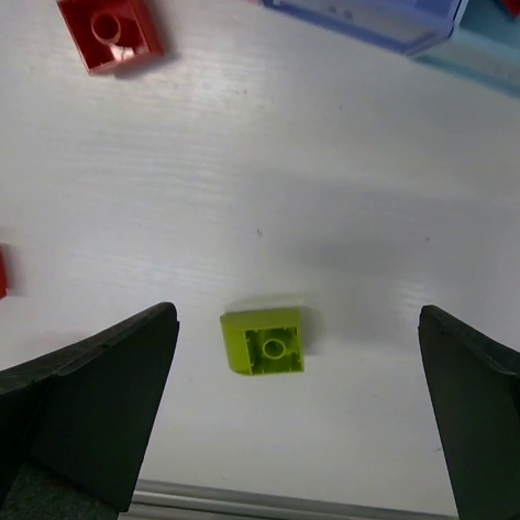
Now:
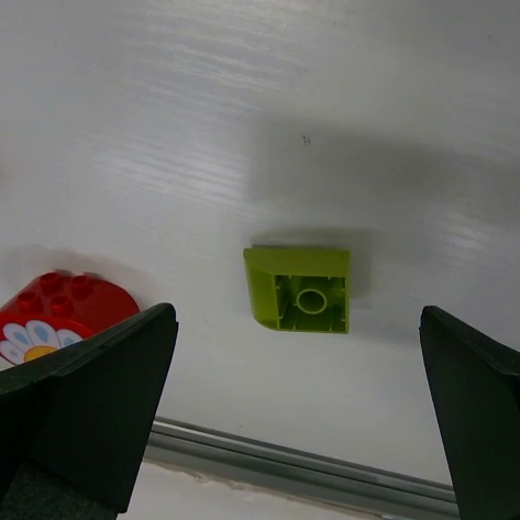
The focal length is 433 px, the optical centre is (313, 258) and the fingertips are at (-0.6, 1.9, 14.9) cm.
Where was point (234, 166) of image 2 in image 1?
[208, 256]
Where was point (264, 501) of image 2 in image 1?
out of view
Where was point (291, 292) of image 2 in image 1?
[258, 346]
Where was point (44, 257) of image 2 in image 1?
[57, 340]
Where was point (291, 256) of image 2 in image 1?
[257, 315]
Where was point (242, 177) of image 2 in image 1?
[214, 263]
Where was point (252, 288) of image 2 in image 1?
[228, 346]
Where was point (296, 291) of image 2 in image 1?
[262, 343]
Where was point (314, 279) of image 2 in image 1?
[274, 331]
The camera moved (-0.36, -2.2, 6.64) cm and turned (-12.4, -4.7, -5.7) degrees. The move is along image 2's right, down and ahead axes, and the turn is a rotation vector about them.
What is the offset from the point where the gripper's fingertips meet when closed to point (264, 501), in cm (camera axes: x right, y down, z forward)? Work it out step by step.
In image 1: out of view, so can't triangulate
Estimated depth ≈ 29.5 cm
Right of the camera ≈ -3.4 cm
Down from the camera ≈ 16.8 cm
From the fingertips = (right, down, depth) - fingertips = (-3.4, 16.8, 29.5) - (-0.6, 1.9, 14.9) = (-2.8, 14.9, 14.6) cm
Is that point where the fingertips would close? no
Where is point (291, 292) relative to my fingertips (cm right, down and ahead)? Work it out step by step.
In image 1: (258, 346)
Lens distortion: small
With the camera's turn undone = (258, 346) rotated by (12.4, 4.7, 5.7) degrees = (291, 247)
Parallax in y = 247 - 292 = -45 px
Pixels from centre = 247 - 258 = -11 px
Depth = (focal length × move down - pixels from centre × move ahead) / parallax = (433 × (-2.2) - (-11) × 6.64) / (-45) = (-952.6 - (-73.04)) / (-45) = -879.56 / (-45) = 19.5 cm
Right of the camera = (x - centre x) × depth / focal length = (291 - 313) × 19.5 / 433 = -1.0 cm
Down from the camera = (y - centre y) × depth / focal length = (292 - 258) × 19.5 / 433 = 1.5 cm
From the fingertips = (right, down, depth) - fingertips = (-1.0, 1.5, 19.5) - (-0.6, 1.9, 14.9) = (-0.4, -0.4, 4.6) cm
Is that point where the fingertips would close? no
